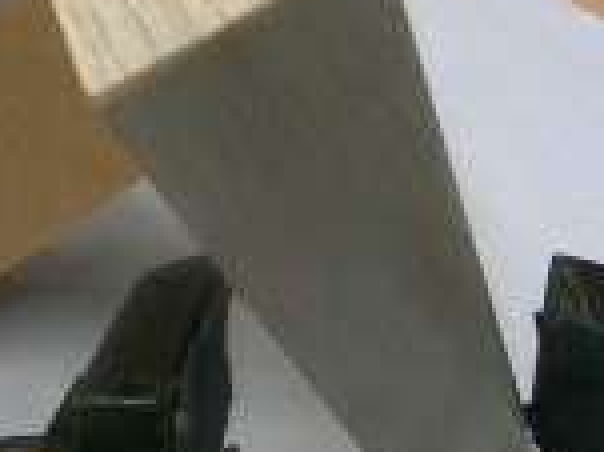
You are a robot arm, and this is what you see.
<question>What's the range from the camera to the spot at pixel column 10, row 430?</question>
<answer>Estimated at 24.1cm.</answer>
<question>Compute the norm of the vector from the spot at pixel column 10, row 430 to the spot at pixel column 62, row 138.</question>
<answer>They're about 9.9cm apart.</answer>
<question>which one closer to camera, the spot at pixel column 574, row 90 or the spot at pixel column 62, row 138?</question>
<answer>The closer one is the spot at pixel column 62, row 138.</answer>
<question>The spot at pixel column 438, row 346 vs the spot at pixel column 62, row 190, which is nearer the lens?</question>
<answer>The nearer one is the spot at pixel column 438, row 346.</answer>
<question>Less than 20cm between the lens and the spot at pixel column 518, row 418?</question>
<answer>Yes</answer>
<question>how far apart the spot at pixel column 574, row 90 and the spot at pixel column 62, row 190</question>
<answer>Close to 23.1cm.</answer>
<question>How far does the camera sit from the spot at pixel column 190, row 442?</question>
<answer>About 7.6cm.</answer>
